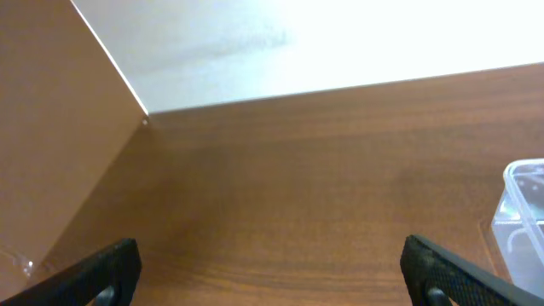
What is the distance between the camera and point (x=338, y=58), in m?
0.552 m.
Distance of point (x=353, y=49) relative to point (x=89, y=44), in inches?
21.6 in.
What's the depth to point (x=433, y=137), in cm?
43.6 cm.
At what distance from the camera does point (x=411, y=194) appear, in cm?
37.8 cm.
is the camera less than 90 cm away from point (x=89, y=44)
Yes.
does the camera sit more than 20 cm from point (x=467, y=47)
Yes.
